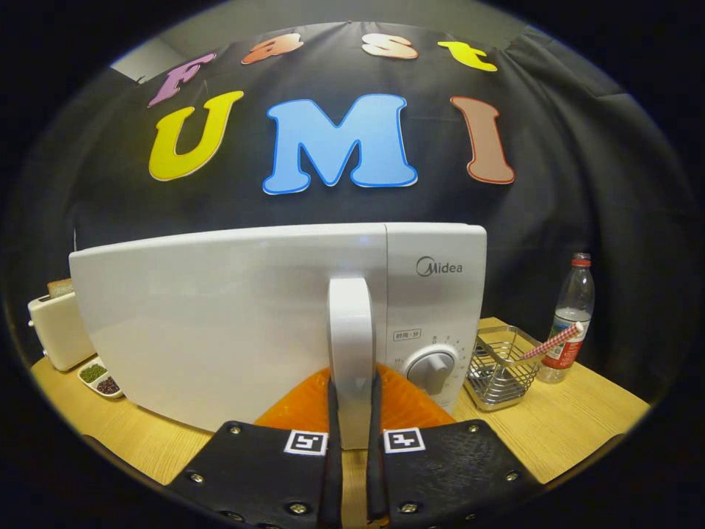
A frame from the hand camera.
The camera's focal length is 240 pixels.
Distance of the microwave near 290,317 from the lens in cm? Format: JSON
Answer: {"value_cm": 13.3}
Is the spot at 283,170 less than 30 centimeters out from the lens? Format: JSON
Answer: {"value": false}
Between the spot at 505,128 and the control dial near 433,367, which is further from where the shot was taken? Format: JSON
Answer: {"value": "spot at 505,128"}
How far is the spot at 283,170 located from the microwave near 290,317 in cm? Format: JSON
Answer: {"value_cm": 44.8}
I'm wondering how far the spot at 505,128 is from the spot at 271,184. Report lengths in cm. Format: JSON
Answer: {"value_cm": 62.2}
